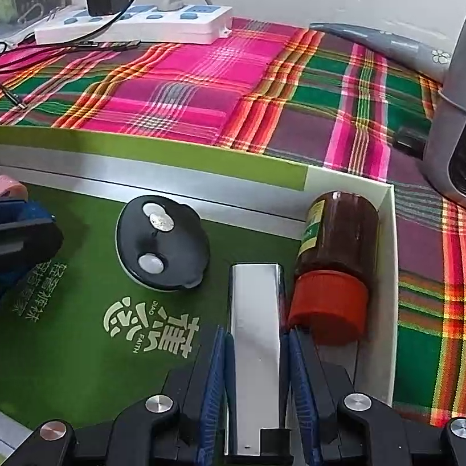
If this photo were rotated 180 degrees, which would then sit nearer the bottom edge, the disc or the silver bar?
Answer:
The disc.
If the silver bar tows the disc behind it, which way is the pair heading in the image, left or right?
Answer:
Right.
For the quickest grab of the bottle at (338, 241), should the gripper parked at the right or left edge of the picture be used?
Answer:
Right.
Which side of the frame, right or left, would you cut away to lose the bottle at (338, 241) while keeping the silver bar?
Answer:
Right.
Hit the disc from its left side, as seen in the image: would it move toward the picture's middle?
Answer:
Yes.
